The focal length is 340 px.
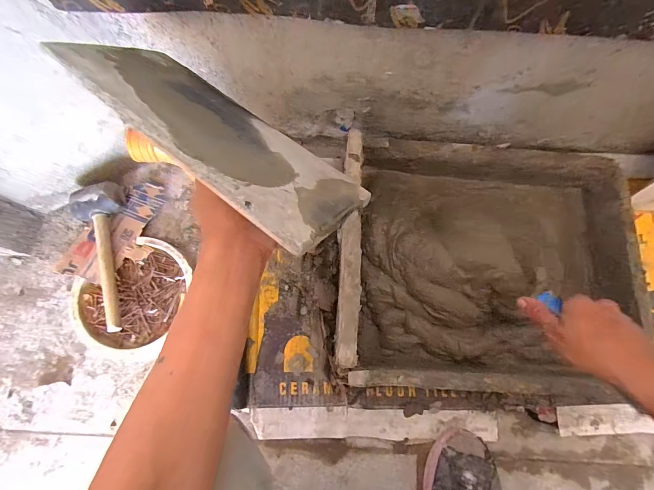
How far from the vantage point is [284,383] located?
55.5 centimetres

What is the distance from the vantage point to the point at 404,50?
440 millimetres

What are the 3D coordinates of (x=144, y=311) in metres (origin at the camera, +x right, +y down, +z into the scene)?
(-0.314, 0.114, 0.582)

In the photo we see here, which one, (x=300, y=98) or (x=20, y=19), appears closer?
(x=20, y=19)

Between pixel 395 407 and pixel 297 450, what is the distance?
0.167 m

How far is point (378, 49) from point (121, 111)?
324 mm

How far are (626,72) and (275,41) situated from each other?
1.601 ft

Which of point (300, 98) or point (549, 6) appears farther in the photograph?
point (300, 98)

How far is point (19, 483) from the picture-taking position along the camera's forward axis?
514 millimetres

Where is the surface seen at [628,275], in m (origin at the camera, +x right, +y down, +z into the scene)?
(0.467, 0.047, 0.524)

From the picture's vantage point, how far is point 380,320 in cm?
54.0

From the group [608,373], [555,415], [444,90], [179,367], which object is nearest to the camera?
[179,367]

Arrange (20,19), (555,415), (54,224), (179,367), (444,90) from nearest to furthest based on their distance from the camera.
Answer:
(179,367), (20,19), (444,90), (555,415), (54,224)

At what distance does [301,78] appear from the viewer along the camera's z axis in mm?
501

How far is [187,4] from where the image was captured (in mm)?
381

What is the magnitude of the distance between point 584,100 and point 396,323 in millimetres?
465

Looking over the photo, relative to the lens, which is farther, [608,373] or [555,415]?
[555,415]

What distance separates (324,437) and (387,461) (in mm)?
106

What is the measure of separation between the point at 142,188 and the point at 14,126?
0.634 feet

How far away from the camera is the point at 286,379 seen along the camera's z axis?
55.6 centimetres

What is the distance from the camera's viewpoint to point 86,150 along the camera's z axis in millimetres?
559

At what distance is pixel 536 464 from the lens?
1.771ft

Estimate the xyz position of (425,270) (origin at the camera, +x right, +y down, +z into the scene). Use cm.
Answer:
(15.5, 4.0, 53.3)
